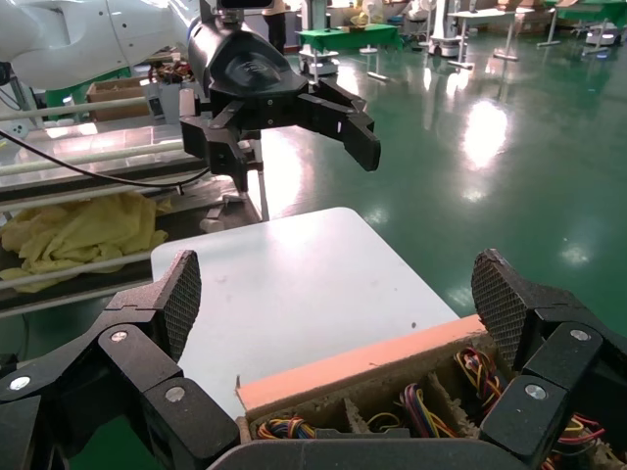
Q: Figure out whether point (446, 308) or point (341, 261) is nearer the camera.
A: point (446, 308)
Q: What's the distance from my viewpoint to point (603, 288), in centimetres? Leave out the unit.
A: 183.1
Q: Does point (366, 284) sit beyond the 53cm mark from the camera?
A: yes
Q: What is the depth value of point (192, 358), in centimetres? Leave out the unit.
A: 73.5
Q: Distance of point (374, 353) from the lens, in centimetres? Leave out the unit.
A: 44.7
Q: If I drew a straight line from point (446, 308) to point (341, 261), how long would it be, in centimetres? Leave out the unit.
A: 25.2
